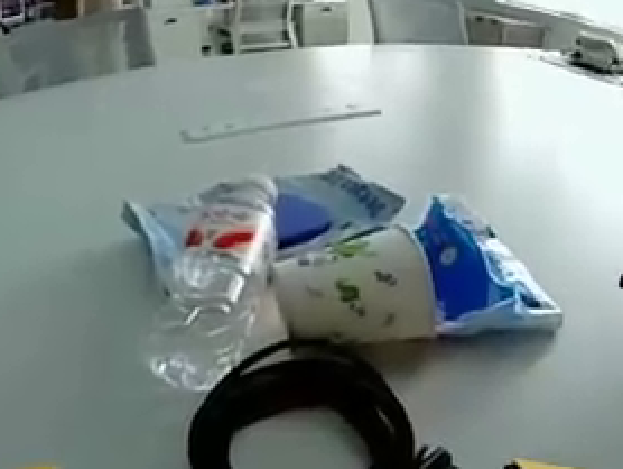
(1) Would the paper cup make it through a 7cm-wide passage?
[1] No
[2] Yes
Solution: 2
(2) how long is the thing, the paper cup
[1] 1.8cm
[2] 8.1cm
[3] 3.8cm
Solution: 2
